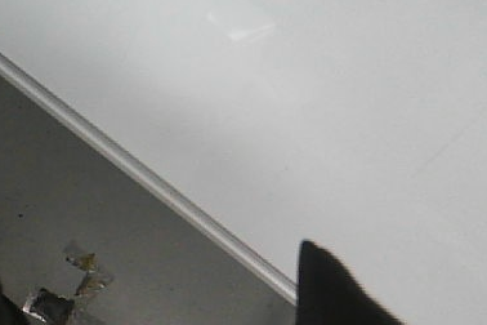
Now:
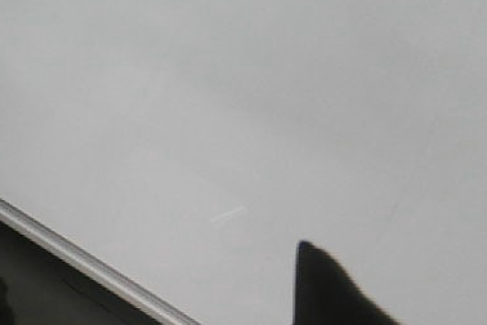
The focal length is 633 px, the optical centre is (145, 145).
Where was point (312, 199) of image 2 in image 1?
[348, 121]
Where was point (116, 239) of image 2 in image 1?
[122, 117]
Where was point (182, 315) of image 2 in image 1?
[184, 200]
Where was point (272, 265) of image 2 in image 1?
[288, 175]
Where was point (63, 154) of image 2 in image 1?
[69, 18]
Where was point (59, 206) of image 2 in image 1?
[62, 72]
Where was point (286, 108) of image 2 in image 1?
[340, 18]
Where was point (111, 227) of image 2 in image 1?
[117, 104]
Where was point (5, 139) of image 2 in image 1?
out of view
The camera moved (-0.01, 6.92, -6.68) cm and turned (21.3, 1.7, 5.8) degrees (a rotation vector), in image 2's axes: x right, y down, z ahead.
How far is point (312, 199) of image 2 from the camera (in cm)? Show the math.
Match in image 1: (348, 121)
Lens distortion: small
Without the rotation = (348, 121) rotated by (-21.3, -1.7, -5.8) degrees = (346, 342)
Shift in y = 342 - 199 = 143 px
Pixels from centre = 342 - 145 = 197 px
Depth = (focal length × move down - pixels from centre × move ahead) / shift = (633 × 6.92 - 197 × (-6.68)) / 143 = (4380.36 - (-1315.96)) / 143 = 5696.32 / 143 = 39.8 cm
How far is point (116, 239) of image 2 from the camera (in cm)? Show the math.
Match in image 1: (122, 117)
Lens distortion: small
Without the rotation = (122, 117) rotated by (-21.3, -1.7, -5.8) degrees = (111, 364)
Shift in y = 364 - 239 = 125 px
Pixels from centre = 364 - 145 = 219 px
Depth = (focal length × move down - pixels from centre × move ahead) / shift = (633 × 6.92 - 219 × (-6.68)) / 125 = (4380.36 - (-1462.92)) / 125 = 5843.28 / 125 = 46.7 cm
